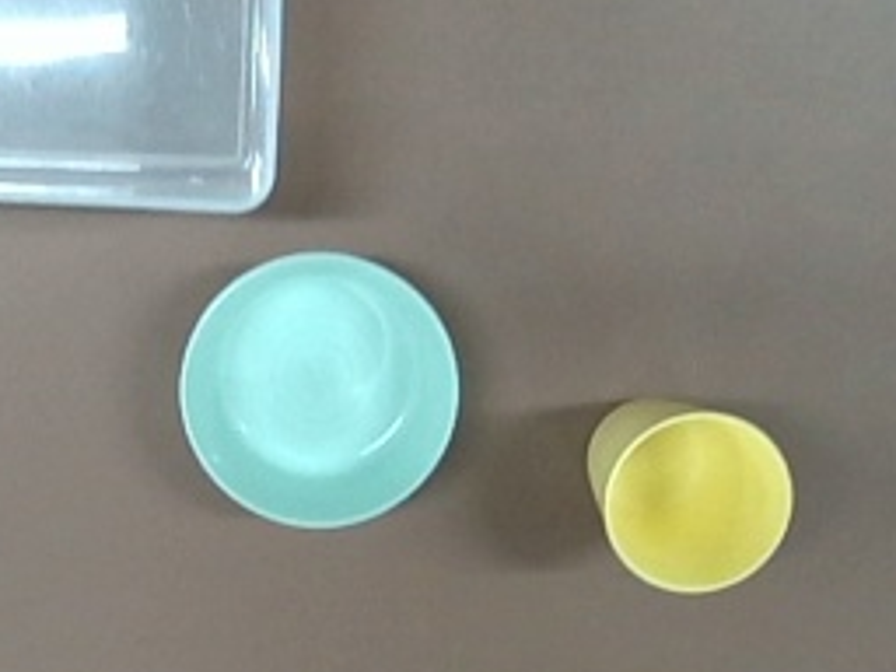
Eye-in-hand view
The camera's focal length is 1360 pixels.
Assuming x increases rightward, does the yellow cup have a larger x-coordinate than the image's centre pixel? Answer: yes
To look directly at the yellow cup, should a person facing the camera head-on turn right or left? Answer: left
